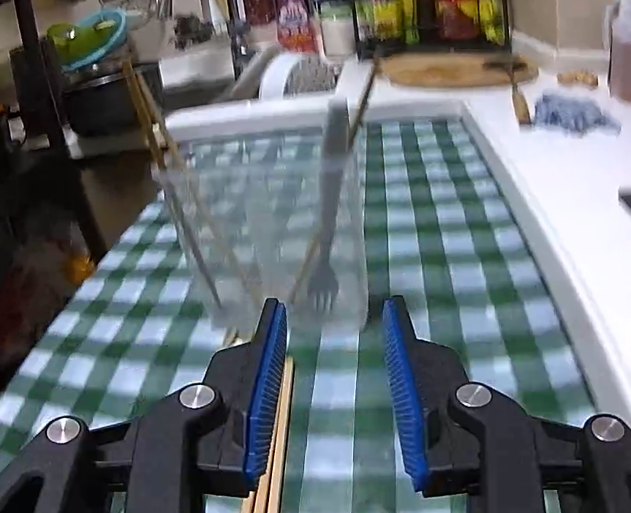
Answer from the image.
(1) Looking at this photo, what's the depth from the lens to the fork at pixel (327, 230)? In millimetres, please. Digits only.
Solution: 320
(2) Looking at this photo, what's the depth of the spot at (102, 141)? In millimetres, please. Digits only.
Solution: 825
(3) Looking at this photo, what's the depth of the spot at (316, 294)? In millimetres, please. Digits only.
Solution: 353
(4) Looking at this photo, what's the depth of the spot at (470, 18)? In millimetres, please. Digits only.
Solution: 960
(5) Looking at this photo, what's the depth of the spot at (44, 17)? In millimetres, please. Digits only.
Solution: 1107
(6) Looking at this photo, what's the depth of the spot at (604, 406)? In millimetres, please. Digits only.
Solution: 227
